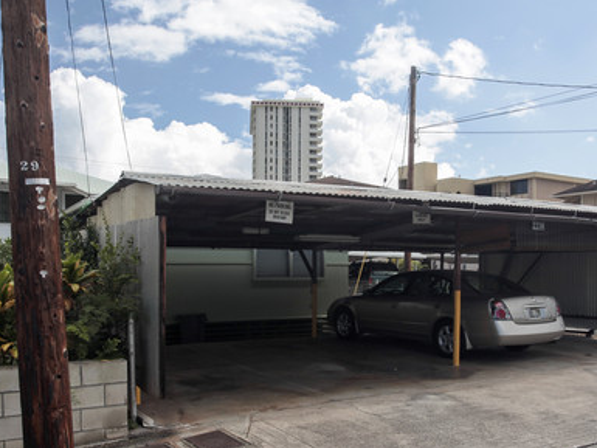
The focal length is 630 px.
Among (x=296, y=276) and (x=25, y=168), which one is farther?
(x=296, y=276)

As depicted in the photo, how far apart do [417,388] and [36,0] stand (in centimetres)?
618

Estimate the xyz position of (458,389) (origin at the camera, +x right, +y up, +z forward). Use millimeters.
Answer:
(2006, -2082, 7792)

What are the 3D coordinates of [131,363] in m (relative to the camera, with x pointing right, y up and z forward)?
(-1.61, -1.35, 6.09)

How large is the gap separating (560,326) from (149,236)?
22.5 ft

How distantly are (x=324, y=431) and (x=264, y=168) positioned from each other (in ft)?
114

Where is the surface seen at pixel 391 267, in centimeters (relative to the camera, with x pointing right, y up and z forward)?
(405, -189, 2713)

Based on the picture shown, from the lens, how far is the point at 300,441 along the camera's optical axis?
5665mm

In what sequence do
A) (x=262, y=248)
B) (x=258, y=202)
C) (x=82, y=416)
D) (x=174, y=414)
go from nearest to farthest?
(x=82, y=416) → (x=174, y=414) → (x=258, y=202) → (x=262, y=248)

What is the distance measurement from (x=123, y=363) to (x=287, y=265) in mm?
9078

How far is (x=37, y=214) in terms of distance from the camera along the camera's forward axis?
139 inches

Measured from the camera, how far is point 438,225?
10894 millimetres

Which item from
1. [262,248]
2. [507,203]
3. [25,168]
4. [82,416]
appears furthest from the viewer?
[262,248]

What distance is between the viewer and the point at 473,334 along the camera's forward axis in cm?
985

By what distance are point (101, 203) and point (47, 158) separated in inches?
264

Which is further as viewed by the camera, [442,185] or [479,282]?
[442,185]

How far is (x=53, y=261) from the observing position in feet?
11.7

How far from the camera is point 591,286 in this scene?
1293cm

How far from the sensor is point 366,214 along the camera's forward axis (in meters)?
9.58

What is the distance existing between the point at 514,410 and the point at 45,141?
554 cm

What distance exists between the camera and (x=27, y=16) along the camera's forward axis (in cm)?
359

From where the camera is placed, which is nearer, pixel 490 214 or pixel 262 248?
pixel 490 214

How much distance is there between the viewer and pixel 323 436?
581 centimetres
